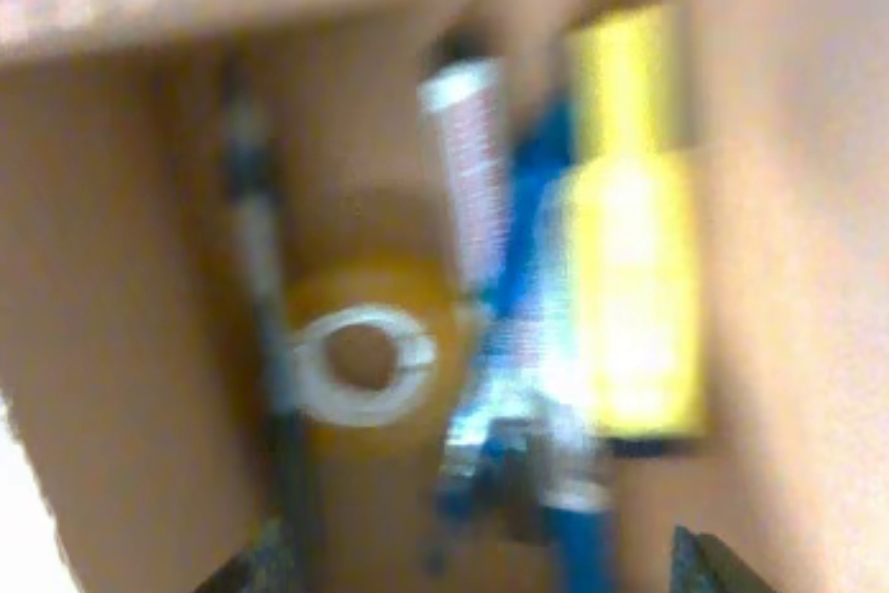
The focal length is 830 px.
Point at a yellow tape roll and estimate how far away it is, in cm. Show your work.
Location: (387, 295)
Endpoints: (370, 258), (393, 451)
Apparent span = √((393 - 370)² + (451 - 258)²) = 194 px
Physical span ≈ 5.5 cm
Depth = focal length × physical span / apparent span = 830 × 5.5 / 194 = 23.5 cm
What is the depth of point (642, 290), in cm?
22.6
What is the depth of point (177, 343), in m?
0.205
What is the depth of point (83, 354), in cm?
16.3
